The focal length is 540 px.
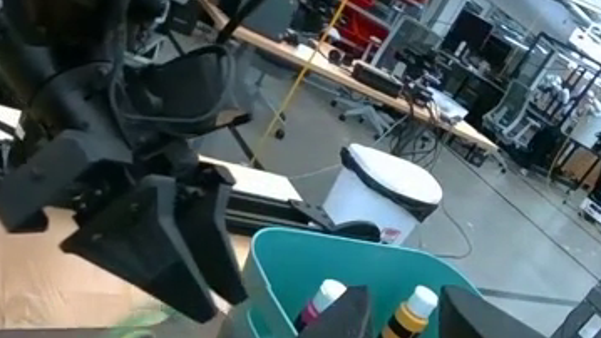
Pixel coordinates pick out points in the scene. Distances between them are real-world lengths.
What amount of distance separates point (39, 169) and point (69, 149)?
0.050ft

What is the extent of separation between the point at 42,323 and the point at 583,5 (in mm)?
5727

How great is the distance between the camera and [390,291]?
561mm

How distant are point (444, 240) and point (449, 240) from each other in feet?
0.175

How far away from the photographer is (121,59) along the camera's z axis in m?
0.315

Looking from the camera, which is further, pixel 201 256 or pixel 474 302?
pixel 201 256

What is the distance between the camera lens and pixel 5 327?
39.8cm

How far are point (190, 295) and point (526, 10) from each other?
5.613 metres

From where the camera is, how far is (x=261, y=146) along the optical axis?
3.386 m

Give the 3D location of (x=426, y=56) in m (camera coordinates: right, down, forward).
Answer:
(0.801, -0.711, 3.422)

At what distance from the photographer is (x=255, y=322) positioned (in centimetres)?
39.0

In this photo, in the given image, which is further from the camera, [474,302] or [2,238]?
[2,238]

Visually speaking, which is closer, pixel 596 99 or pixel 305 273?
pixel 305 273

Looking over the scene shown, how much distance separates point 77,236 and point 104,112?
71mm

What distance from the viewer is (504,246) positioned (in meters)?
3.893

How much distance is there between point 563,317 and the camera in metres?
3.275

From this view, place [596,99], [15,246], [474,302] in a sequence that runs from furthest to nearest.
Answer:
[596,99] > [15,246] > [474,302]

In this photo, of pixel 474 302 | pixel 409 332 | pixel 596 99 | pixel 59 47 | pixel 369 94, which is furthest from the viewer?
pixel 596 99

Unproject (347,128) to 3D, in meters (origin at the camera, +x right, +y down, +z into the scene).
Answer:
(0.412, -0.344, 4.659)

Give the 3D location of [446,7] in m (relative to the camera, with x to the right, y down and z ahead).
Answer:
(1.406, -1.543, 5.194)

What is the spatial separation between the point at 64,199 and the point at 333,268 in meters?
0.299

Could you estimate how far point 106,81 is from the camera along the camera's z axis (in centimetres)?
30.6

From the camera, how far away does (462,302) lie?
91 millimetres
